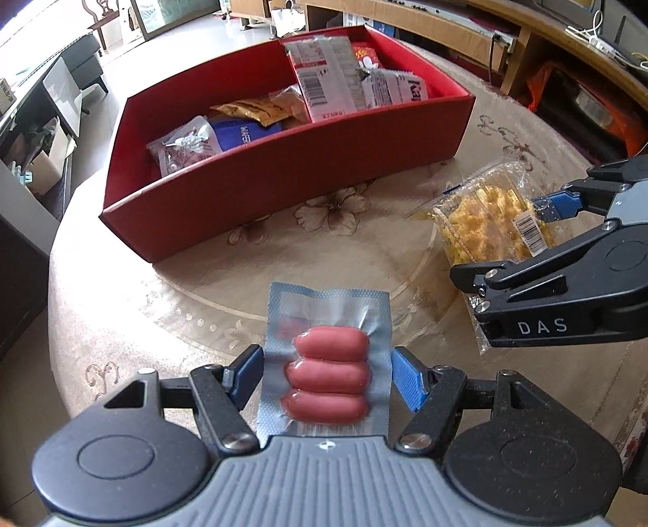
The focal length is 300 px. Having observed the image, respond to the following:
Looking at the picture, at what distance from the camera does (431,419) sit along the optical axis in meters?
0.069

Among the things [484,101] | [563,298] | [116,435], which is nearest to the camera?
[116,435]

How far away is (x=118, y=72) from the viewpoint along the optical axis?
1168 millimetres

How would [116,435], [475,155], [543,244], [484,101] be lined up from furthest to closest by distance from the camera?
[484,101] > [475,155] > [543,244] > [116,435]

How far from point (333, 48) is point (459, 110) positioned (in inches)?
4.44

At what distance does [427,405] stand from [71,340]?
26.9cm

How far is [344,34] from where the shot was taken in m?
0.250

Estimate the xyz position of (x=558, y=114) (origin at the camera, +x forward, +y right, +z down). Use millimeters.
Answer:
(386, 450, -324)

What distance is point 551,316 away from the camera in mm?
76

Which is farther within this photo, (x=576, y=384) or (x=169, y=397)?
(x=576, y=384)

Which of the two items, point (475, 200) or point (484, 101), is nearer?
point (475, 200)

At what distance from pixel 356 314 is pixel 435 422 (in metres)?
0.090

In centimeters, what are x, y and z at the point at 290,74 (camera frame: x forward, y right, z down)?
(27.4, -4.0, -22.7)

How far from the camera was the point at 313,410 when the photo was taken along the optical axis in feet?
0.435

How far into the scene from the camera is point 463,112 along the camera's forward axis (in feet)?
0.620

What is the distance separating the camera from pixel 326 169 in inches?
7.85

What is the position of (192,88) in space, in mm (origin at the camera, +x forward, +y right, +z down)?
(244, -140, -201)

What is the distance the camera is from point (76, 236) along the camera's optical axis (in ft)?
0.752

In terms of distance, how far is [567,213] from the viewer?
14.0cm

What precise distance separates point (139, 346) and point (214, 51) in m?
1.461

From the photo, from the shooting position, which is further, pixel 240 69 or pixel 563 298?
pixel 240 69

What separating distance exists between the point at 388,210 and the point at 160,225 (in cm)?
16.4

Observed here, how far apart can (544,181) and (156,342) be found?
365 millimetres
